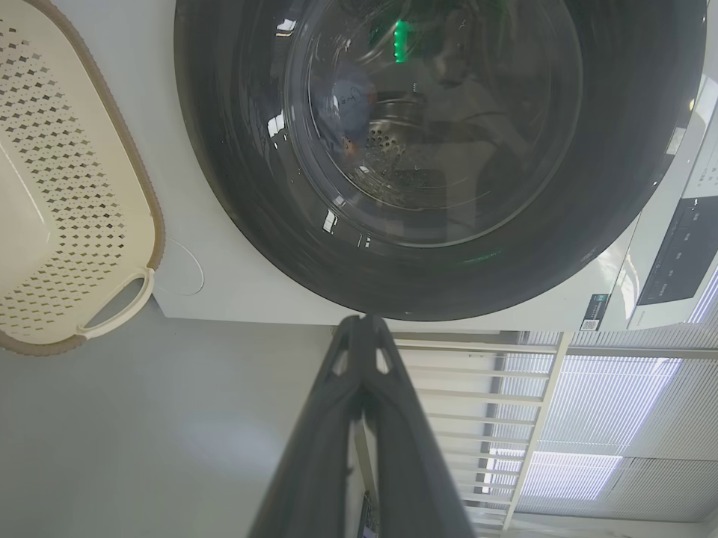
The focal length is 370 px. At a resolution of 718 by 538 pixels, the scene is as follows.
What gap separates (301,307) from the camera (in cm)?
53.7

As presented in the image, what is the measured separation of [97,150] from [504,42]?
436 mm

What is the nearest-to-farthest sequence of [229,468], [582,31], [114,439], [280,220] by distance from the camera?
[582,31], [280,220], [114,439], [229,468]

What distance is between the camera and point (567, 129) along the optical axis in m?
0.344

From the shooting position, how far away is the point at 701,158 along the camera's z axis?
0.339 m

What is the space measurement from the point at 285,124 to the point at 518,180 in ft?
0.835

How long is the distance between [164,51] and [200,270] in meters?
0.280

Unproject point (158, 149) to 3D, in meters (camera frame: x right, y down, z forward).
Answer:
(-0.233, -0.138, 0.422)

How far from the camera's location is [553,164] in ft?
1.193

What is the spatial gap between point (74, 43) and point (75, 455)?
0.473 metres

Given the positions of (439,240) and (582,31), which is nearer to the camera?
(582,31)

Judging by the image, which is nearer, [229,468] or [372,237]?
[372,237]

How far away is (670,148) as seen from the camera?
30.0 centimetres

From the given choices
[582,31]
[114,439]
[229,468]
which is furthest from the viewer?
[229,468]

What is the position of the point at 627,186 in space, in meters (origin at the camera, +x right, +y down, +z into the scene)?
(0.252, -0.077, 0.325)

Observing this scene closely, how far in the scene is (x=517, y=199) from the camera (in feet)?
1.268

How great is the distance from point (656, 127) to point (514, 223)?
0.149 m

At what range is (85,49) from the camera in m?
0.332

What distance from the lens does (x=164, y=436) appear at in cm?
61.9

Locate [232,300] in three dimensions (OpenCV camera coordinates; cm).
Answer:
(-18.7, 4.7, 55.1)

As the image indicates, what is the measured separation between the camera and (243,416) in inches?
34.75

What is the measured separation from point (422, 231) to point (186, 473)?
0.624 metres
